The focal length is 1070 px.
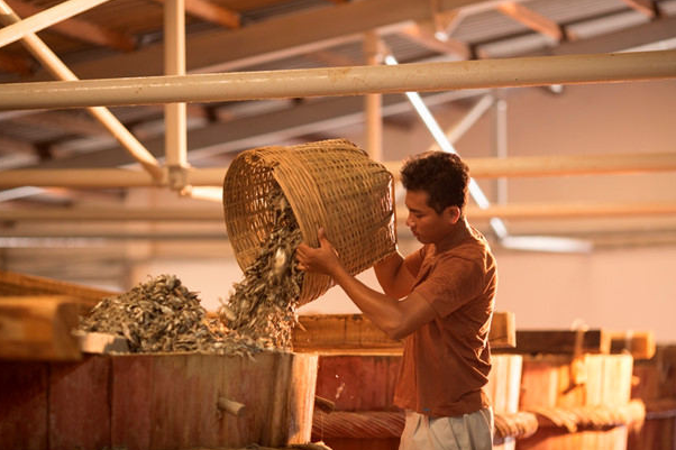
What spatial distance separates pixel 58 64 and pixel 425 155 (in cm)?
385

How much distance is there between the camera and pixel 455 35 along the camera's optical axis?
40.4 ft

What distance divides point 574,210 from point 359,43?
9.87 ft

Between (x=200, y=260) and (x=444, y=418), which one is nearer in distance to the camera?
(x=444, y=418)

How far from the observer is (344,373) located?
4.23m

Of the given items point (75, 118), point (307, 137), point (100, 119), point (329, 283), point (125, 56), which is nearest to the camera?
point (329, 283)

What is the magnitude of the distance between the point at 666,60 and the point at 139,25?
6040 mm

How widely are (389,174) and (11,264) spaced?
1637 centimetres

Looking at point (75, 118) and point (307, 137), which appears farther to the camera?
point (307, 137)

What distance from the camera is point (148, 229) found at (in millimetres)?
17339

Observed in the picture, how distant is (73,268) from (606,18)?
10367mm

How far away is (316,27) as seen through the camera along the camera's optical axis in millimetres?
9894

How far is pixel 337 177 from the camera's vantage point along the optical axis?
3.53 meters

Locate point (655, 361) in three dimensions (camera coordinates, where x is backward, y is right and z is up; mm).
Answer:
(-7408, 2192, -947)

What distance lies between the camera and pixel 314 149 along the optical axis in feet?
11.9

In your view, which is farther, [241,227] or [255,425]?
[241,227]

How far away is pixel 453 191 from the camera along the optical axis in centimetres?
342

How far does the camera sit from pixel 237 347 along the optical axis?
3051 mm

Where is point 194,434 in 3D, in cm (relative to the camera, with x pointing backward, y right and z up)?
(-293, -39, -57)

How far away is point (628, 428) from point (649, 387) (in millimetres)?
707

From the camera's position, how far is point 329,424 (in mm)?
4127

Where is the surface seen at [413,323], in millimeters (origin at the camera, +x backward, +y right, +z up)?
(-3263, 231, -301)

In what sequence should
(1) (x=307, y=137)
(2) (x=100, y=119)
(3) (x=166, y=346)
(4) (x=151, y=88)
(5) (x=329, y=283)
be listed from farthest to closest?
(1) (x=307, y=137), (2) (x=100, y=119), (4) (x=151, y=88), (5) (x=329, y=283), (3) (x=166, y=346)
